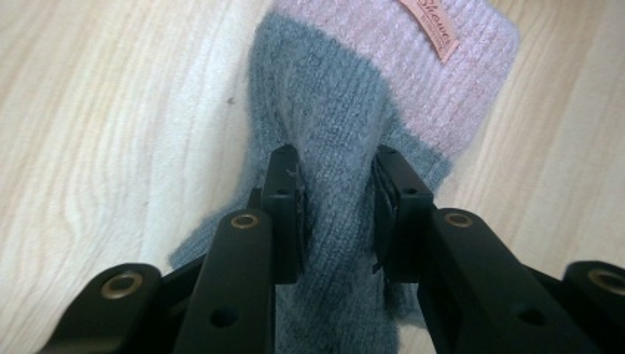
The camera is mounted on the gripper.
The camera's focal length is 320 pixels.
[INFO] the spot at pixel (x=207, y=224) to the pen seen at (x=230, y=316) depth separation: No pen in view.
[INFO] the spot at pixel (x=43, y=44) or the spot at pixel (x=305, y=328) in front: The spot at pixel (x=305, y=328).
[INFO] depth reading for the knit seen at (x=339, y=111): 0.093 m.
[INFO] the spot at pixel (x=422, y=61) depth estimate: 0.108 m.
